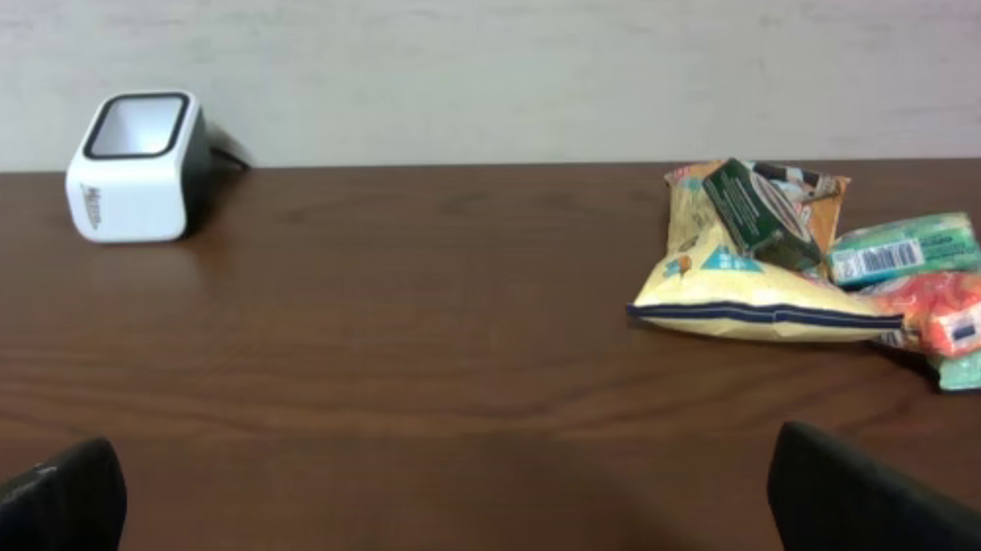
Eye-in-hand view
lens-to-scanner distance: 47.9 cm
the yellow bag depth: 36.0 cm
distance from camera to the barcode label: 40.3 cm
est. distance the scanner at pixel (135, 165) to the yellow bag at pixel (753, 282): 43.4 cm
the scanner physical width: 10.8 cm
